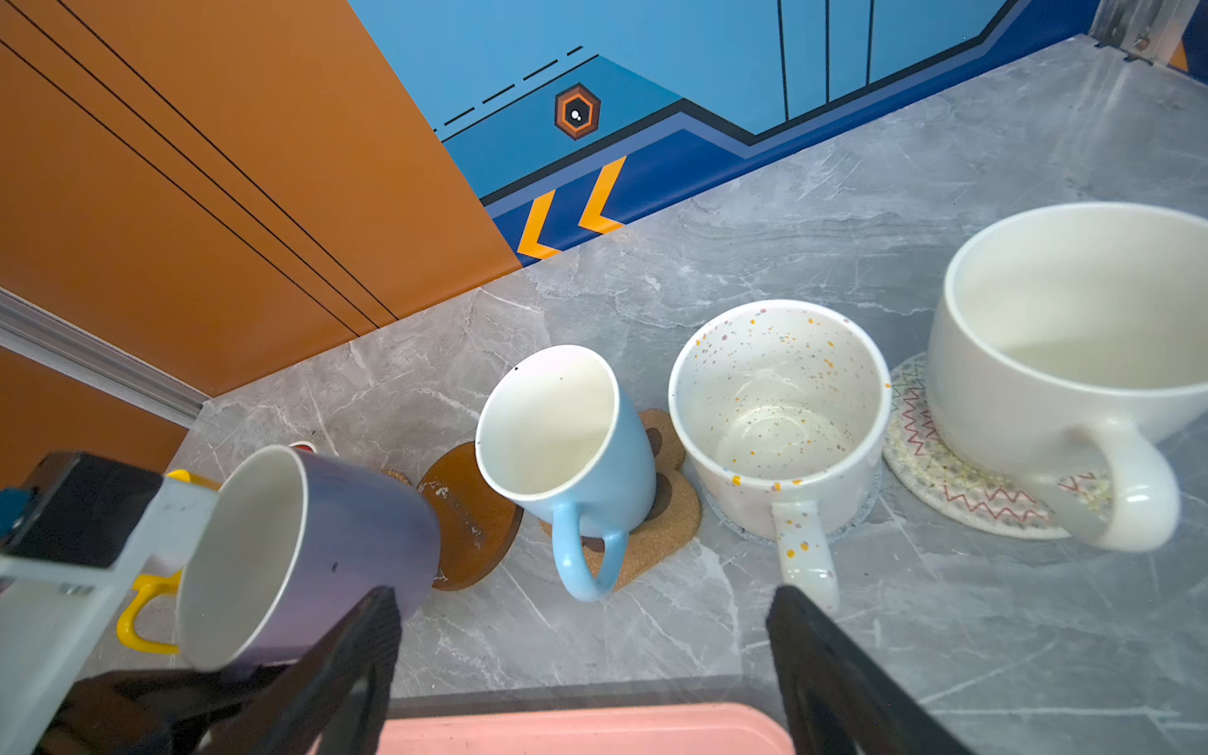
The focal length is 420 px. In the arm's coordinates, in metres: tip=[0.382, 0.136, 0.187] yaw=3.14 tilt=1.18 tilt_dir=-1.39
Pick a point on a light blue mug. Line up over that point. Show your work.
Light blue mug: pixel (560, 441)
Going straight down, the gripper lands at: (726, 672)
Gap right in the picture ≈ -0.068 m
Gap up in the picture ≈ 0.112 m
Picture right, in the arm's axes = (cos(yaw), sin(yaw)) = (cos(3.14), sin(3.14)) = (-1.000, 0.002)
Picture up, in the arm's axes = (-sin(yaw), cos(yaw)) = (-0.002, -1.000)
Move = gap right · picture right + gap up · picture up = -0.068 · (-1.000, 0.002) + 0.112 · (-0.002, -1.000) = (0.068, -0.112) m
New position = tip + move = (0.382, 0.136) + (0.068, -0.112) = (0.450, 0.024) m
Length of the move = √(0.068² + (-0.112)²) = 0.131 m
Already lined up (within 0.02 m)? 0.131 ≥ 0.02, so no
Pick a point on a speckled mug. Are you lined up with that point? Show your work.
Speckled mug: pixel (777, 394)
Going straight down, the gripper lands at: (726, 672)
Gap right in the picture ≈ 0.064 m
Gap up in the picture ≈ 0.130 m
Picture right, in the arm's axes = (cos(yaw), sin(yaw)) = (cos(3.14), sin(3.14)) = (-1.000, 0.002)
Picture up, in the arm's axes = (-sin(yaw), cos(yaw)) = (-0.002, -1.000)
Move = gap right · picture right + gap up · picture up = 0.064 · (-1.000, 0.002) + 0.130 · (-0.002, -1.000) = (-0.064, -0.130) m
New position = tip + move = (0.382, 0.136) + (-0.064, -0.130) = (0.318, 0.006) m
Length of the move = √((-0.064)² + (-0.130)²) = 0.145 m
Lined up (within 0.02 m)? 0.145 ≥ 0.02, so no
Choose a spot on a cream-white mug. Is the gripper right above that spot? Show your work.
Cream-white mug: pixel (1067, 352)
Going straight down, the gripper lands at: (726, 672)
Gap right in the picture ≈ 0.188 m
Gap up in the picture ≈ 0.106 m
Picture right, in the arm's axes = (cos(yaw), sin(yaw)) = (cos(3.14), sin(3.14)) = (-1.000, 0.002)
Picture up, in the arm's axes = (-sin(yaw), cos(yaw)) = (-0.002, -1.000)
Move = gap right · picture right + gap up · picture up = 0.188 · (-1.000, 0.002) + 0.106 · (-0.002, -1.000) = (-0.188, -0.106) m
New position = tip + move = (0.382, 0.136) + (-0.188, -0.106) = (0.194, 0.030) m
Length of the move = √((-0.188)² + (-0.106)²) = 0.216 m
Lined up (within 0.02 m)? 0.216 ≥ 0.02, so no
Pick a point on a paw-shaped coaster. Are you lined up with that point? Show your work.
Paw-shaped coaster: pixel (669, 528)
Going straight down, the gripper lands at: (726, 672)
Gap right in the picture ≈ -0.019 m
Gap up in the picture ≈ 0.071 m
Picture right, in the arm's axes = (cos(yaw), sin(yaw)) = (cos(3.14), sin(3.14)) = (-1.000, 0.002)
Picture up, in the arm's axes = (-sin(yaw), cos(yaw)) = (-0.002, -1.000)
Move = gap right · picture right + gap up · picture up = -0.019 · (-1.000, 0.002) + 0.071 · (-0.002, -1.000) = (0.019, -0.071) m
New position = tip + move = (0.382, 0.136) + (0.019, -0.071) = (0.401, 0.065) m
Length of the move = √(0.019² + (-0.071)²) = 0.073 m
Lined up (within 0.02 m)? 0.073 ≥ 0.02, so no
